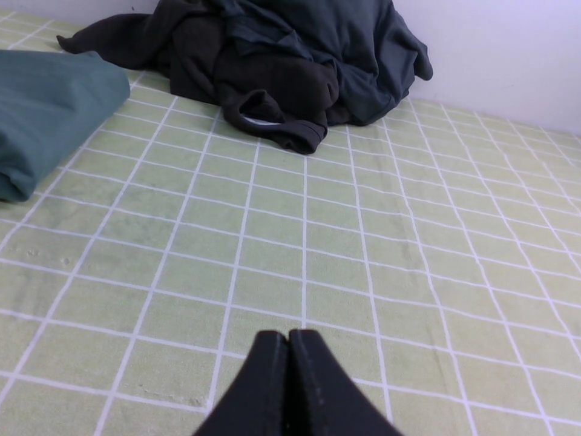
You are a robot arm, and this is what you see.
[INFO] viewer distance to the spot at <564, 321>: 40 cm.
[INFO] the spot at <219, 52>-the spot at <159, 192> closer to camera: The spot at <159, 192>.
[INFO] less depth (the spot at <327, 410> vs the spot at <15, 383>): The spot at <327, 410>.
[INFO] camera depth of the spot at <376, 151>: 58 cm.
